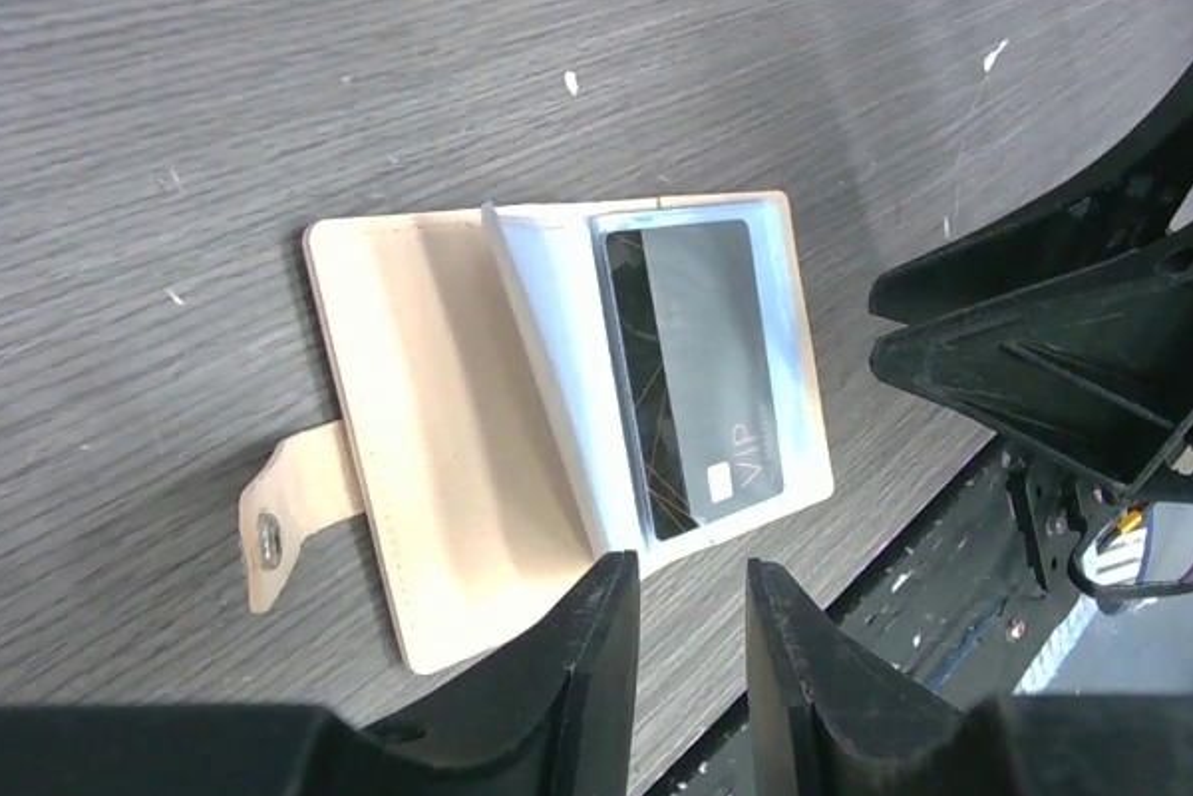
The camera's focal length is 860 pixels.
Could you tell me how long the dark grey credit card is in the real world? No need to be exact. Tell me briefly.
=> That's around 86 mm.
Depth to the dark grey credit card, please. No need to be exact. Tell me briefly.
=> 246 mm, roughly.
